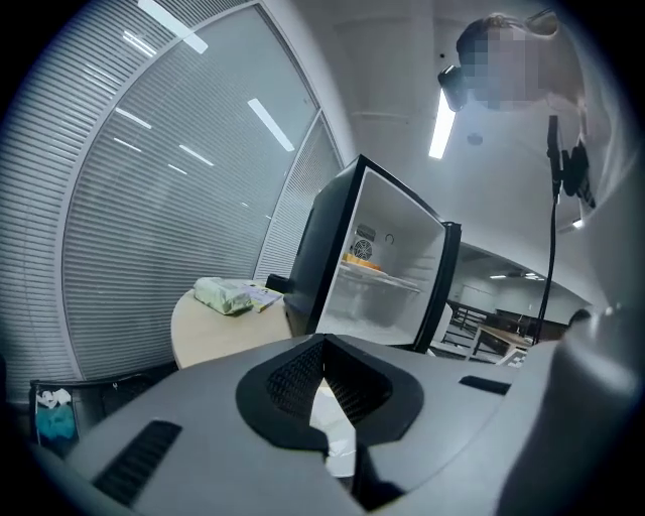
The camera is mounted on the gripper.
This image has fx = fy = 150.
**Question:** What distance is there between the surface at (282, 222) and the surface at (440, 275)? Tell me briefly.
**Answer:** Around 112.2cm, point to point.

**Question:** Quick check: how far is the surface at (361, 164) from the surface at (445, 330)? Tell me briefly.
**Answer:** roughly 58.5cm

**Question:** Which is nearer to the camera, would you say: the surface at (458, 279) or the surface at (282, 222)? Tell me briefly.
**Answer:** The surface at (282, 222), I think.

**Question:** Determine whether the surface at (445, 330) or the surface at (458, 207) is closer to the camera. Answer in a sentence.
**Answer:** The surface at (445, 330) is in front.

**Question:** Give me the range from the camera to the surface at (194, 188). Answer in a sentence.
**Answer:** I'd estimate 54.1cm.

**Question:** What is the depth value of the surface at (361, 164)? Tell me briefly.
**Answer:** Looks like 30.5cm.

